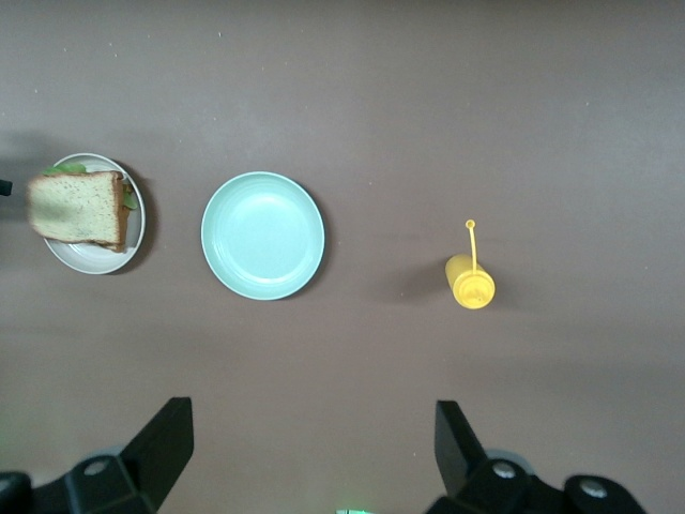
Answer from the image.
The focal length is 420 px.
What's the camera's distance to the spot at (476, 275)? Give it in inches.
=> The depth is 18.7 in.
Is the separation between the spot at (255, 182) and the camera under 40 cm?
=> no
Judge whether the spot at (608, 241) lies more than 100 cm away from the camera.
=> no
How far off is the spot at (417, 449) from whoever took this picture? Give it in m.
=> The camera is 0.675 m from the spot at (417, 449).
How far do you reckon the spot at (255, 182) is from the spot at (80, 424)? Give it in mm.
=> They're about 579 mm apart.
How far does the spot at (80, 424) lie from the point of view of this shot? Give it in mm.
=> It's roughly 776 mm from the lens.
